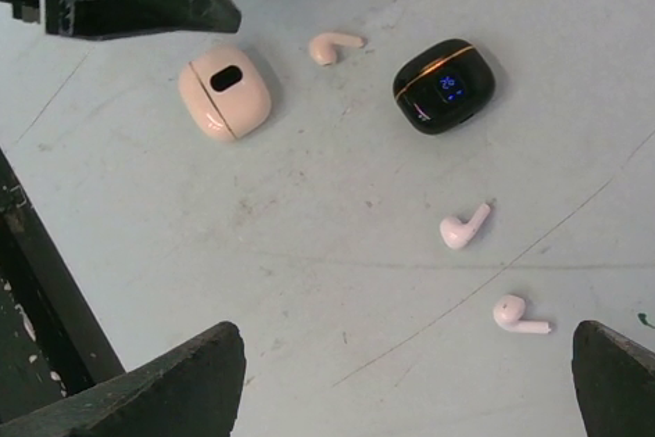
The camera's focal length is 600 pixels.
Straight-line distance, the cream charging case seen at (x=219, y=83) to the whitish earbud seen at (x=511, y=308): 20.3 cm.
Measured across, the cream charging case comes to 4.4 cm.
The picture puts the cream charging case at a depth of 33.4 cm.
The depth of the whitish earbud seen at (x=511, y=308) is 31.3 cm.
